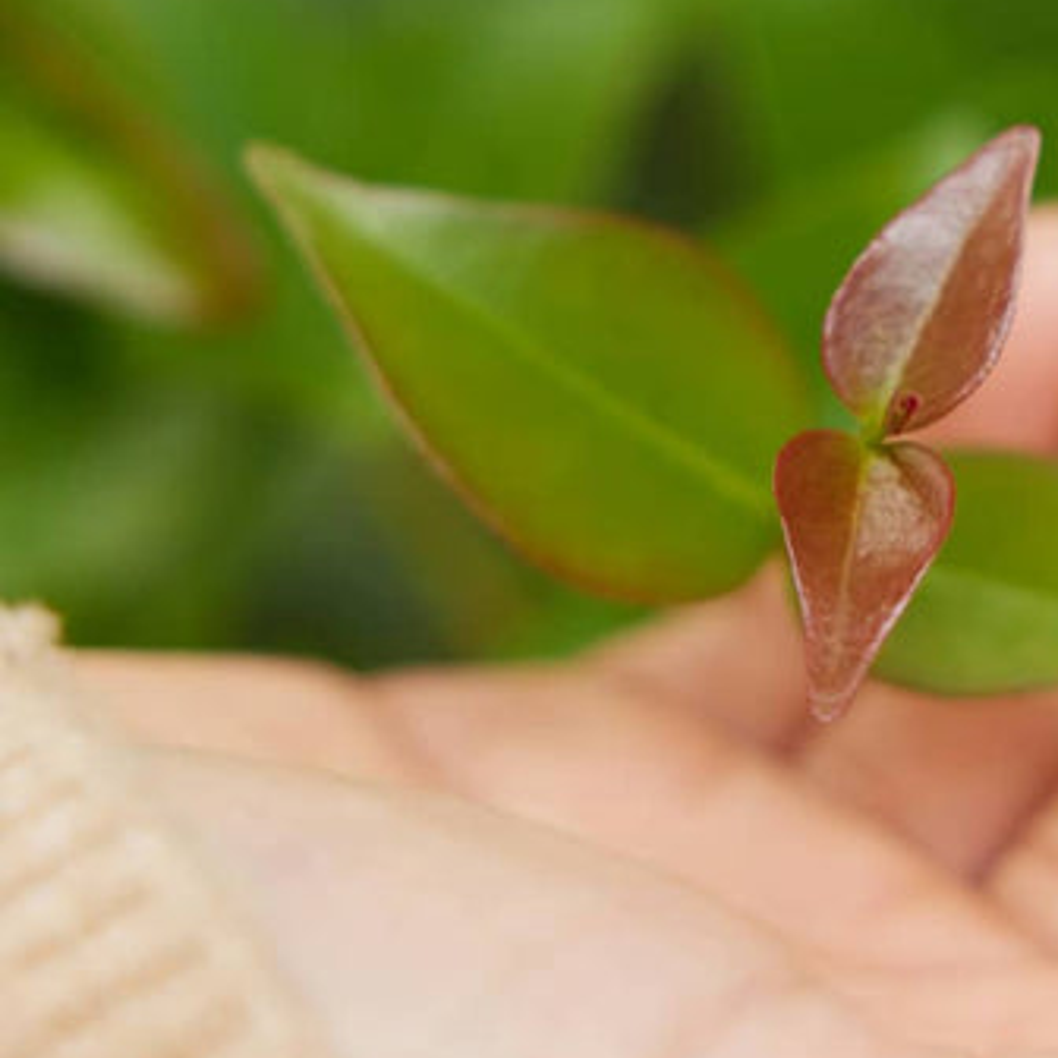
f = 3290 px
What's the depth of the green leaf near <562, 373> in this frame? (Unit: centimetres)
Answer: 21.4 cm
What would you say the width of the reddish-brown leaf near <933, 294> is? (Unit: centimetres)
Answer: 1.0 cm
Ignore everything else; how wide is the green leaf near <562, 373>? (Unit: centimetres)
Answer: 2.2 cm
